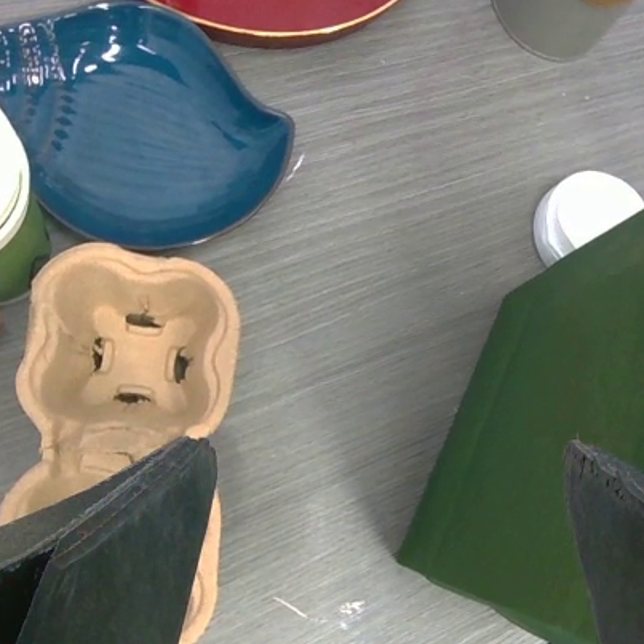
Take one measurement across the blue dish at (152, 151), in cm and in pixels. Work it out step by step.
Physical size ≈ 17.1 cm
Opposite edges: (24, 22), (232, 226)
Size in the image = √((232 − 24)² + (226 − 22)²) = 291 px
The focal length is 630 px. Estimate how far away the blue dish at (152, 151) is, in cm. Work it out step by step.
Distance = focal length × physical size / size in the image = 630 × 17.1 / 291 = 37.0 cm
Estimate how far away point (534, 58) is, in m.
0.511
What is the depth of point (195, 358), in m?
0.347
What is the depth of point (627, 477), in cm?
11.4
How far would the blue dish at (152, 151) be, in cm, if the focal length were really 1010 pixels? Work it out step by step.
Distance = focal length × physical size / size in the image = 1010 × 17.1 / 291 = 59.4 cm
